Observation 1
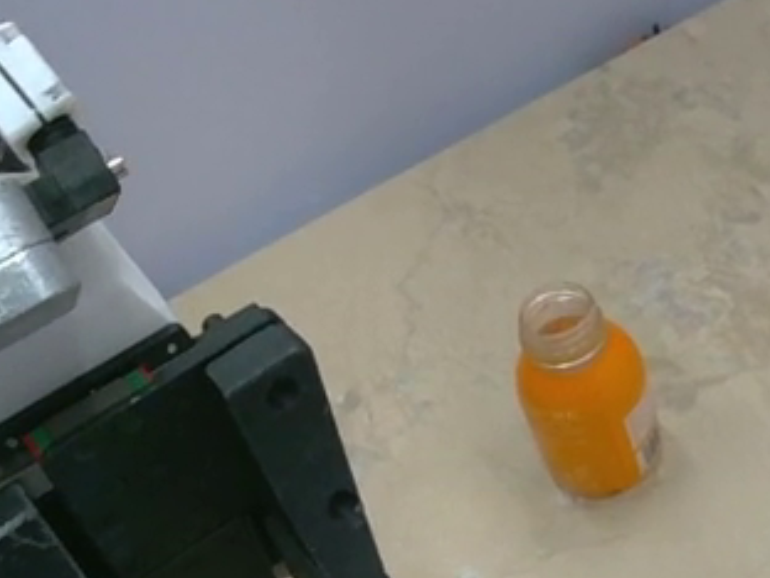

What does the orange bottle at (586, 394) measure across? 62mm
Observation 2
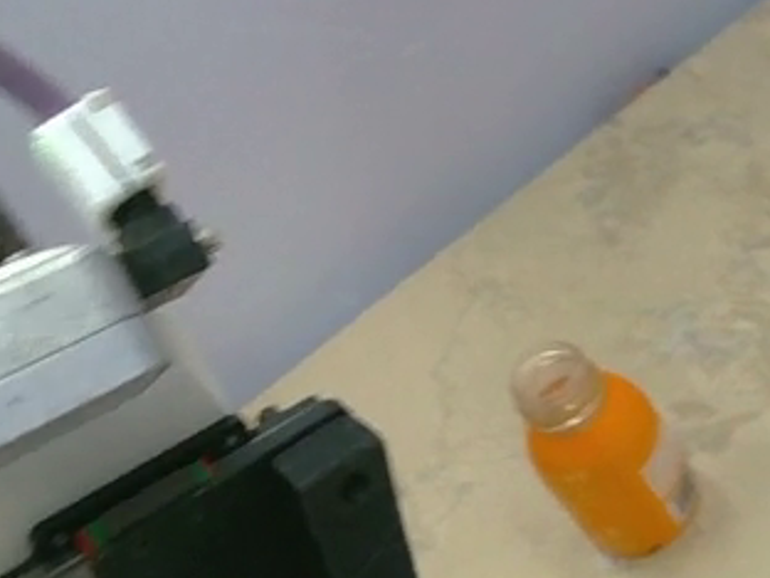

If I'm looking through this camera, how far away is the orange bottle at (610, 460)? 488mm
